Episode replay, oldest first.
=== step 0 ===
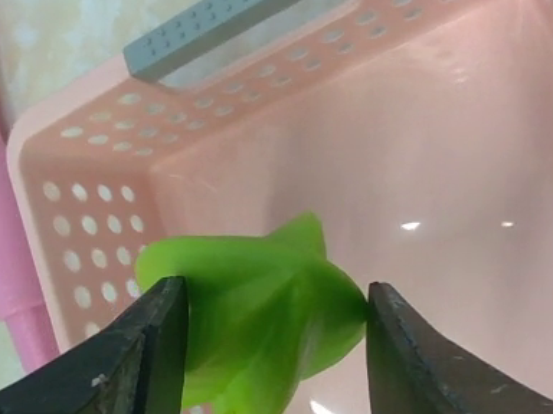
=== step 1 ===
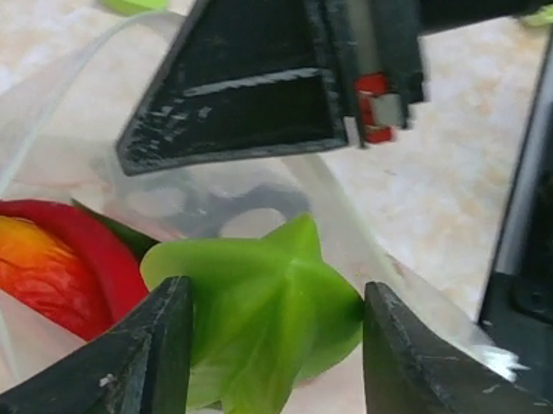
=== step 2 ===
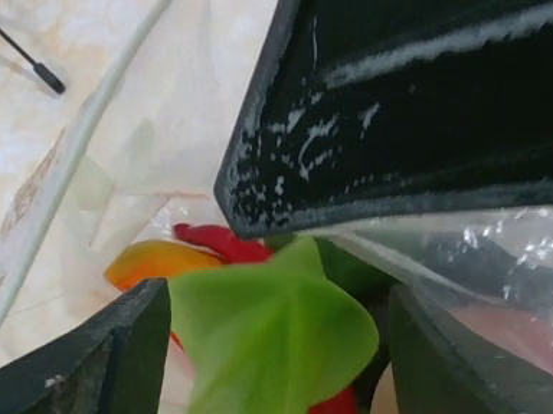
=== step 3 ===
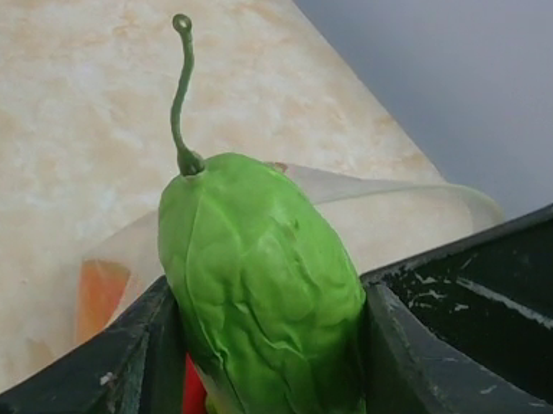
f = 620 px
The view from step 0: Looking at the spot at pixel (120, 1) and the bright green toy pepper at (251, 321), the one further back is the spot at pixel (120, 1).
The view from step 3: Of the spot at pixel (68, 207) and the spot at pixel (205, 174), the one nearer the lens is the spot at pixel (205, 174).
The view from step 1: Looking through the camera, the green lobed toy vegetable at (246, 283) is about 14.1 cm away.
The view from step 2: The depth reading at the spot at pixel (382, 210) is 9.8 cm.
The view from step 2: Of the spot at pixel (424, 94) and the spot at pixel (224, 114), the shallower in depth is the spot at pixel (424, 94).
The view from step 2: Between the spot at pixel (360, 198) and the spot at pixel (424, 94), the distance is 2.1 cm.
